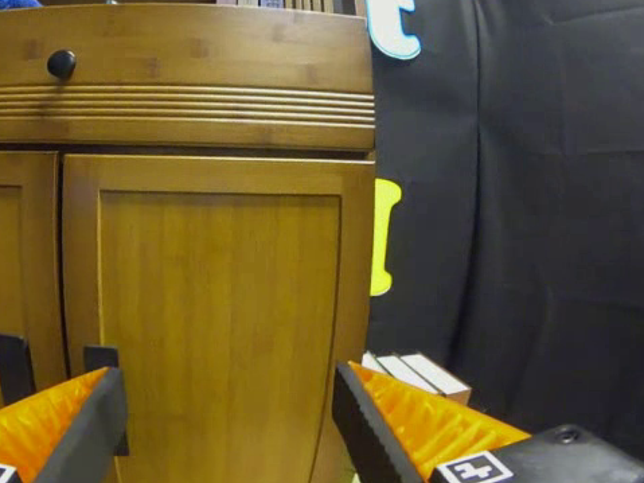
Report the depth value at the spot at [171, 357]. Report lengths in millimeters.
355 mm
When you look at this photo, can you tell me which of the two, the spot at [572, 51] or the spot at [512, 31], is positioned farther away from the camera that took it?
the spot at [512, 31]
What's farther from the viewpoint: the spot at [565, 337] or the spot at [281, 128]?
the spot at [565, 337]
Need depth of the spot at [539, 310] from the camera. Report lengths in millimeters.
1005 mm
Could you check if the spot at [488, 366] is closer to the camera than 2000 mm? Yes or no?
yes
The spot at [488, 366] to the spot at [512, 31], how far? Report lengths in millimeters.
1052 mm
